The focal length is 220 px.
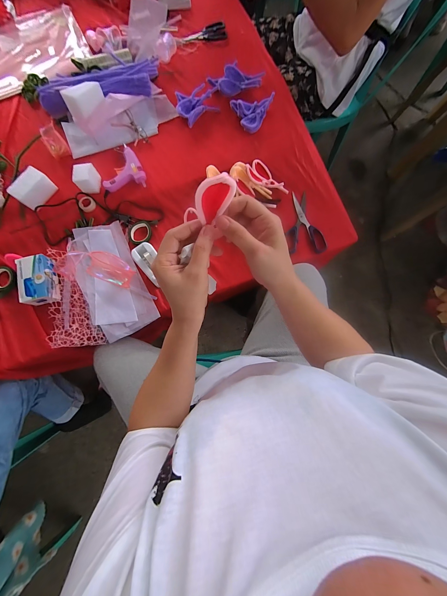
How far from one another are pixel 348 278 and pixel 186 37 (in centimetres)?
110.0

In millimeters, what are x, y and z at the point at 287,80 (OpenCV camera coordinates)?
(200, -680, 691)

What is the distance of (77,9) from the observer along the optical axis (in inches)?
28.40

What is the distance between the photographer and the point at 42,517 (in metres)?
0.68

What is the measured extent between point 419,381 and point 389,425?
0.09 meters

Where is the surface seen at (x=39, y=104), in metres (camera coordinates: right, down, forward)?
(-0.525, -0.552, 0.632)

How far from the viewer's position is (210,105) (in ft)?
2.07

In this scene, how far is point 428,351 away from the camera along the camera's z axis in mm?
953

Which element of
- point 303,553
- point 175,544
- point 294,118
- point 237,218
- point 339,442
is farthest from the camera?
point 294,118

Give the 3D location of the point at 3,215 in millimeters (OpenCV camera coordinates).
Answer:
(-562, -211, 565)

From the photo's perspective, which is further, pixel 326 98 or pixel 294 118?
pixel 326 98

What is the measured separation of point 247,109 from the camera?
605mm

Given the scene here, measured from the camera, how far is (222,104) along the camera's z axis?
630 mm

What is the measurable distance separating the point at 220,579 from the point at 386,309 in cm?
122.4

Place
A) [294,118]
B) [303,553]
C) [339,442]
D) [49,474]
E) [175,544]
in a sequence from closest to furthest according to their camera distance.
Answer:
[303,553], [175,544], [339,442], [294,118], [49,474]

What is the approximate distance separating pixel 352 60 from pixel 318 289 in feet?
2.29

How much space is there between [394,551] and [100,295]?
1.926 feet

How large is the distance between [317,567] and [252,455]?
0.08 metres

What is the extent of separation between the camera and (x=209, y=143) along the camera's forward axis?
2.034 ft

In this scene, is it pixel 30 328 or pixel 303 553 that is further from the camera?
pixel 30 328

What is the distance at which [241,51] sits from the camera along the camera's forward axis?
27.37 inches

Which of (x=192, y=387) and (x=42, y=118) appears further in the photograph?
(x=42, y=118)

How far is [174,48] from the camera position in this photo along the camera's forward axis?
668 millimetres
